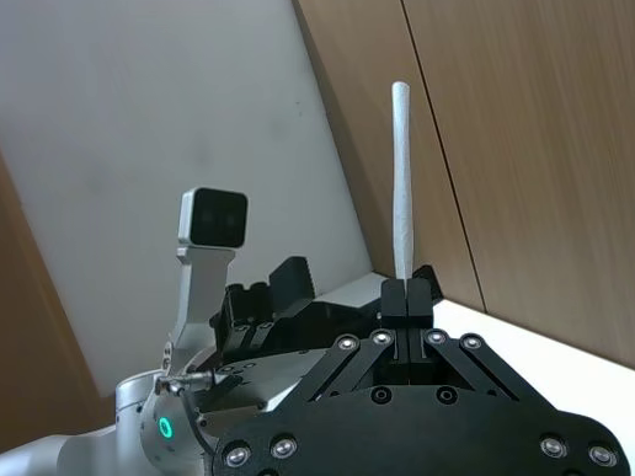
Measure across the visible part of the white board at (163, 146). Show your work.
Actual size ≈ 54.3 cm
Opposite edges: (17, 191), (320, 100)
Size in pixels = √((320 - 17)² + (191 - 100)²) = 316 px
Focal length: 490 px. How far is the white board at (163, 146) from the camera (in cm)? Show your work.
Distance from the camera = focal length × actual size / size in pixels = 490 × 54.3 / 316 = 84.2 cm
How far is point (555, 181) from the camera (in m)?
0.52
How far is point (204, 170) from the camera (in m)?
0.89
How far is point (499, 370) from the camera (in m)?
0.14
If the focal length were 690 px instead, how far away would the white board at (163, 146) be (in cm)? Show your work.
Distance from the camera = focal length × actual size / size in pixels = 690 × 54.3 / 316 = 118.6 cm
